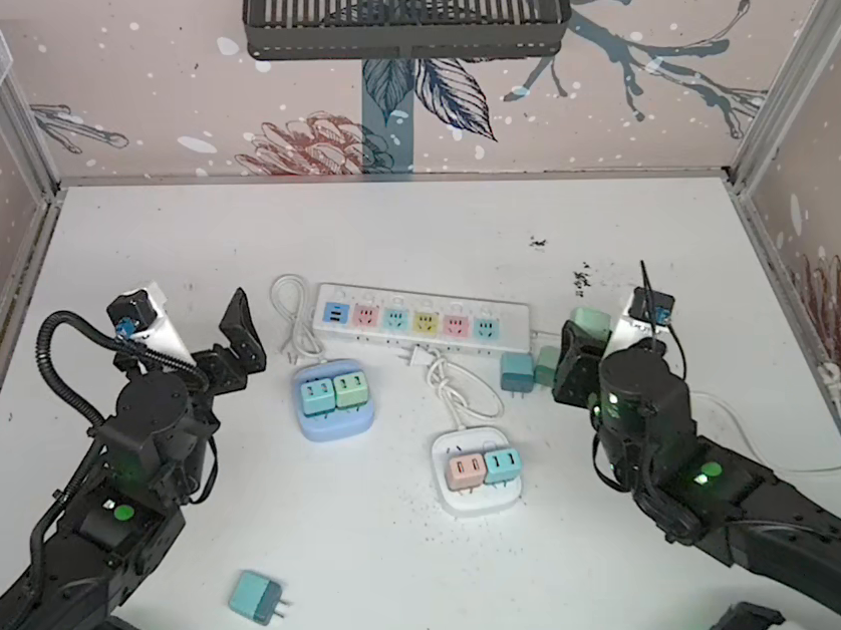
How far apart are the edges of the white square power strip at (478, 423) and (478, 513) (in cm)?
10.6
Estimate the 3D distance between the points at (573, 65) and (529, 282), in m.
0.34
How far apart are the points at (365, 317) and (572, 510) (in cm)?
36.0
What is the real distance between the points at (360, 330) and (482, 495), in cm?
27.2
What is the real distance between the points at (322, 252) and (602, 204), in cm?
47.5
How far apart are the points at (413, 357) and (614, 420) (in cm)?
38.7
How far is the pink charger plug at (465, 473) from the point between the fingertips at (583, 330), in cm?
21.0
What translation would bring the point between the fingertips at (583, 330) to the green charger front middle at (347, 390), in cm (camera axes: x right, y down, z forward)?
-26.8, 8.4, 7.8
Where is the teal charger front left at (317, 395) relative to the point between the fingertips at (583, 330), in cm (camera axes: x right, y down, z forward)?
-30.5, 8.8, 6.8
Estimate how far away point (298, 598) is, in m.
0.82
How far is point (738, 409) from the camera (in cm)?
94.9
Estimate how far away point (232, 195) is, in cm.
124.9
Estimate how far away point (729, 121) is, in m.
1.20
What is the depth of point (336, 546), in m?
0.86
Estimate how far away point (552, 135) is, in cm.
122.4
